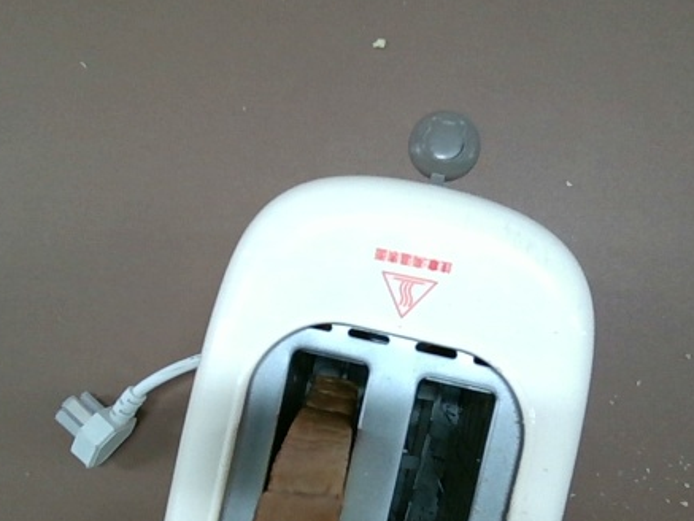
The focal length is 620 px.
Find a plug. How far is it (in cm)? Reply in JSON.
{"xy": [97, 429], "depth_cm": 33.6}
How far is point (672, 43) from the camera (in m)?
0.342
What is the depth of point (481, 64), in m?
0.346
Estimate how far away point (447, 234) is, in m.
0.191
